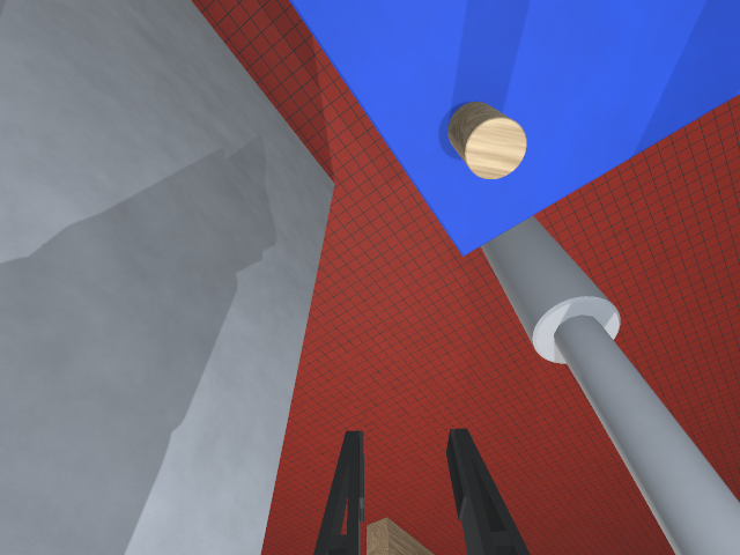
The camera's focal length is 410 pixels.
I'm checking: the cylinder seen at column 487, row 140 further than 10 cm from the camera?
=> Yes.
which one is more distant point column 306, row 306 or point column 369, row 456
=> Point column 369, row 456.
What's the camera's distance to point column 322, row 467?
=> Approx. 161.8 cm.
